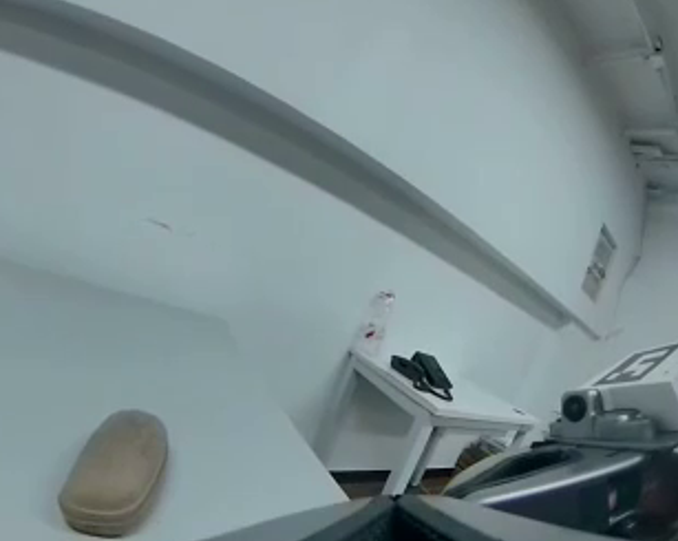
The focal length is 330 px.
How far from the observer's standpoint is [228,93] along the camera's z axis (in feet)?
3.63

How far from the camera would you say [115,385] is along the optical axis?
47.7cm

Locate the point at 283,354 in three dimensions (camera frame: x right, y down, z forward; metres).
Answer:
(-0.225, 0.327, 1.304)

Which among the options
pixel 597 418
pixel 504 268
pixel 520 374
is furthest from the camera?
pixel 520 374

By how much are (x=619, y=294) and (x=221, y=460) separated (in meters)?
3.38

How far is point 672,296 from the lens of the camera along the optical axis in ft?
6.65

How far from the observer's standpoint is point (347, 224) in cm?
135.4

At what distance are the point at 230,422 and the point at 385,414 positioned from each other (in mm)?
1189

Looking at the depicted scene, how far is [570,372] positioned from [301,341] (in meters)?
2.45

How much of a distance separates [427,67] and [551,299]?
1596 mm

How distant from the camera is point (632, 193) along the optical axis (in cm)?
224.5

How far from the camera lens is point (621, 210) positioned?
217.3 centimetres

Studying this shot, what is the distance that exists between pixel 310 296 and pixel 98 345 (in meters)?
0.82

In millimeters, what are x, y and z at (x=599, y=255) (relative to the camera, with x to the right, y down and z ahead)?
(1955, -202, 2095)

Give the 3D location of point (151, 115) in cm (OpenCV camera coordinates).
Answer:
(-60.1, -50.3, 101.9)

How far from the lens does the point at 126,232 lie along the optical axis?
40.77 inches

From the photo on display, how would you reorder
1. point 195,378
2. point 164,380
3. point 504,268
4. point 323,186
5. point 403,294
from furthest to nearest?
1. point 504,268
2. point 403,294
3. point 323,186
4. point 195,378
5. point 164,380

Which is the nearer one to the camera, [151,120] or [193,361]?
[193,361]

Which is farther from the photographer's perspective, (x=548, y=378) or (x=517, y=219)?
(x=548, y=378)

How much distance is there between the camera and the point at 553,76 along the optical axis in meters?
1.57

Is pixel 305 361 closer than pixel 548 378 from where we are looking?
Yes

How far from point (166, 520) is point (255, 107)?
1200mm

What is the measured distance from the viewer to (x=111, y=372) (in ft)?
1.68
